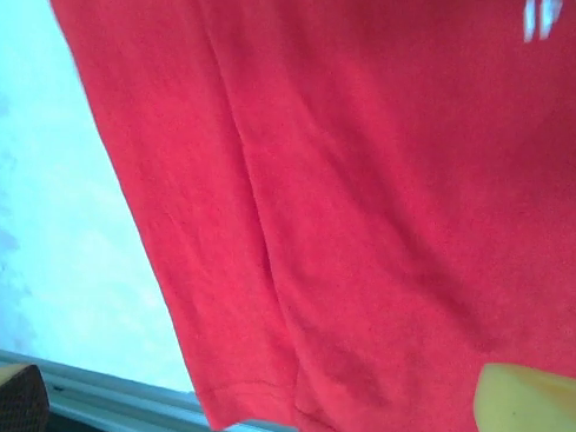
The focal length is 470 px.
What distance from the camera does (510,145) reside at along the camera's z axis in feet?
0.464

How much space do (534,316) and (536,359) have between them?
0.055 ft

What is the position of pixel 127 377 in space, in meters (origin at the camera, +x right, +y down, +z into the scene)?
(-0.104, 0.105, 0.294)

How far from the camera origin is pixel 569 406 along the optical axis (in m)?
0.074

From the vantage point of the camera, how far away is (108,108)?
0.709 feet

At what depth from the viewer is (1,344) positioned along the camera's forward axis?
37.5cm

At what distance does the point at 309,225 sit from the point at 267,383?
0.086 m

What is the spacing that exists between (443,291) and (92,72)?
0.182m

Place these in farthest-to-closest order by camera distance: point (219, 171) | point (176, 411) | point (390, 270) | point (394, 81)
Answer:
point (176, 411) > point (219, 171) > point (390, 270) > point (394, 81)

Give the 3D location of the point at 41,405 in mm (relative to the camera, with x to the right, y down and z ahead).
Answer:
(-50, 38, 90)

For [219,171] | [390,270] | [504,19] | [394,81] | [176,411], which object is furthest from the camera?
[176,411]

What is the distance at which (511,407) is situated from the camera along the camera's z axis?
0.278 ft

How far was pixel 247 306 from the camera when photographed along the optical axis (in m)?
0.213

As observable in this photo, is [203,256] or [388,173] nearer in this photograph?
[388,173]

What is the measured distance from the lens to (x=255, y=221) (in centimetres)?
19.4

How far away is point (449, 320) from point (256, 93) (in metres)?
0.109

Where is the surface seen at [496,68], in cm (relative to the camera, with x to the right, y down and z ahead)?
(6.0, -4.2, 13.6)

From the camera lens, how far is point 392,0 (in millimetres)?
142

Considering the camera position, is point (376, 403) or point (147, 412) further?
point (147, 412)

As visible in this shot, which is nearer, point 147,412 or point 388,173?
point 388,173

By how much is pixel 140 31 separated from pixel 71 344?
22.9cm

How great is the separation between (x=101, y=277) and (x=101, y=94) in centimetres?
11.2

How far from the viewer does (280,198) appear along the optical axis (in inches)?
7.18
